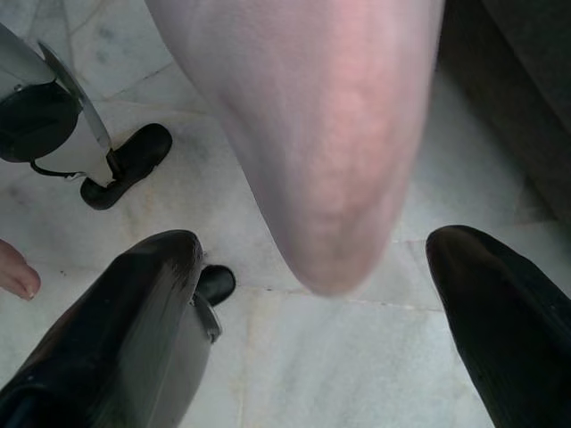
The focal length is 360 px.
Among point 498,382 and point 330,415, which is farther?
point 330,415

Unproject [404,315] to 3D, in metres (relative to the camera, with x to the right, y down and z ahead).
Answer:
(0.215, 0.197, 0.644)

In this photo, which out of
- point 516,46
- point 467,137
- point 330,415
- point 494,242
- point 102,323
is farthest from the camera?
point 467,137

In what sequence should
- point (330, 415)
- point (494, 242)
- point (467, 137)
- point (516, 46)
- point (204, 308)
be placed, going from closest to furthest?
point (494, 242)
point (204, 308)
point (516, 46)
point (330, 415)
point (467, 137)

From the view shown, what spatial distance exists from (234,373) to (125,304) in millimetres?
617

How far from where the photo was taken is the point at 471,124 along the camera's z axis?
772 mm

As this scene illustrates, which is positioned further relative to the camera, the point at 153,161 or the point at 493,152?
the point at 493,152

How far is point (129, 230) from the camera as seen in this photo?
64.0 centimetres

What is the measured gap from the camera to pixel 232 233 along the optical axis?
640 millimetres

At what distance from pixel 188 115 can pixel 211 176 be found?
12.1 centimetres

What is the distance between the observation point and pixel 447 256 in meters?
0.091

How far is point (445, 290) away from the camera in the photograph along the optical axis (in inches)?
3.56

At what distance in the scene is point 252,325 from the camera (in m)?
0.623

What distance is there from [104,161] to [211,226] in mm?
205

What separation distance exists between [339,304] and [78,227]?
1.584 feet

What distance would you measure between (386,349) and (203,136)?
0.504 meters

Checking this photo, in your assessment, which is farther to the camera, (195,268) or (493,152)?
(493,152)

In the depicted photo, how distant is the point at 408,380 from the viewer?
63.6cm

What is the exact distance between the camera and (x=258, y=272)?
24.92 inches

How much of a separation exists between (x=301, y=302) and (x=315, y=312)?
0.031m

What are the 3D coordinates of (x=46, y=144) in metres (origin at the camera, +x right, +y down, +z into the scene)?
(-0.219, -0.057, 0.331)

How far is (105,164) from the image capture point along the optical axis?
526mm

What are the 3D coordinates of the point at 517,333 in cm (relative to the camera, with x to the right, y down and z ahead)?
(4.3, 2.3, 6.6)
